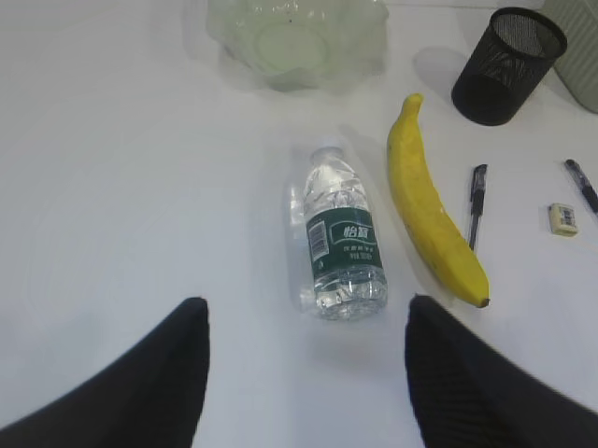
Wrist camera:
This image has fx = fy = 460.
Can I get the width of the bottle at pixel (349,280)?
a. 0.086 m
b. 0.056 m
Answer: b.
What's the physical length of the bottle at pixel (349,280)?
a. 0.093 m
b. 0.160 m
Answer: b.
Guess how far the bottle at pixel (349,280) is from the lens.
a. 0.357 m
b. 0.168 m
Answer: a.
